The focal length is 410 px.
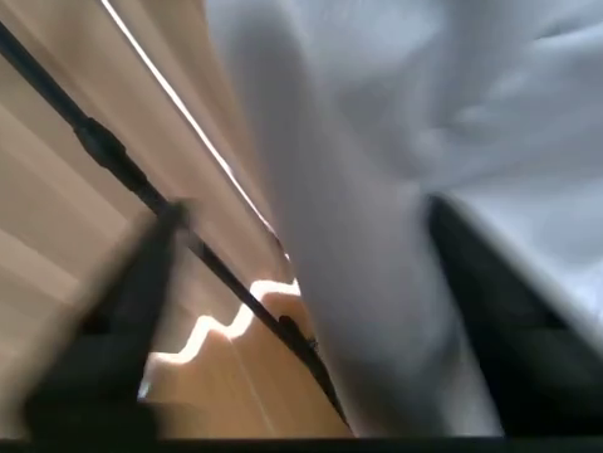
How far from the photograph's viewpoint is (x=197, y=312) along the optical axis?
102.2cm

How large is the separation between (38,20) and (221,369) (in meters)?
0.870

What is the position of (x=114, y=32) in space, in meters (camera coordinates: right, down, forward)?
(-0.252, -0.263, 0.532)

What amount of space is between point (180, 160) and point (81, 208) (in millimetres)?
189

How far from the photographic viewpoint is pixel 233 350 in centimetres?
109.0

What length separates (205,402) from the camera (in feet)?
3.402

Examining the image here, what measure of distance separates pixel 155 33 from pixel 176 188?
275 millimetres

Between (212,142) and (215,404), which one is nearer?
(212,142)

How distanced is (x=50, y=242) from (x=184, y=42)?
41.8 centimetres

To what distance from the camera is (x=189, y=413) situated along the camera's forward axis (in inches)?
40.94

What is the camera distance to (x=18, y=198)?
62.0 centimetres

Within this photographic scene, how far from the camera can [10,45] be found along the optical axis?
32.8cm

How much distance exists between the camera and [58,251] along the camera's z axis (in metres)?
0.715

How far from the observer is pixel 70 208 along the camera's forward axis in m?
0.670

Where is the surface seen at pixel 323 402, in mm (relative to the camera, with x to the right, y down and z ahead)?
(50, 409, 958)

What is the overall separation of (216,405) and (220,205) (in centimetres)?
53.9

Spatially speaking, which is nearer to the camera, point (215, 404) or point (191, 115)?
point (191, 115)

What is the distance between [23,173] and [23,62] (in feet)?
1.045

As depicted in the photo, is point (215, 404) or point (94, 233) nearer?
point (94, 233)

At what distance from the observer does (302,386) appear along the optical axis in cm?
98.7

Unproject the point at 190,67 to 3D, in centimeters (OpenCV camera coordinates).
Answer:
(-17.8, -25.4, 63.9)
